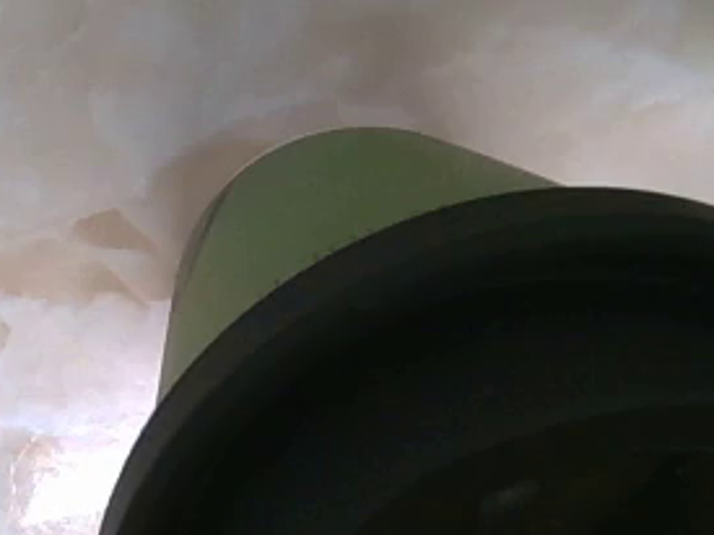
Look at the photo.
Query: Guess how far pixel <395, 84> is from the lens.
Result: 19.0 cm
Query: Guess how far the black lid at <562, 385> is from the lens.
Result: 7.7 cm
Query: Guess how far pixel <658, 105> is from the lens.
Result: 20.1 cm
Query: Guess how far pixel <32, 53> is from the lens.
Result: 17.4 cm
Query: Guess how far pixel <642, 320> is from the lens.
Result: 8.4 cm
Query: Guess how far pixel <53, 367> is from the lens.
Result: 19.3 cm
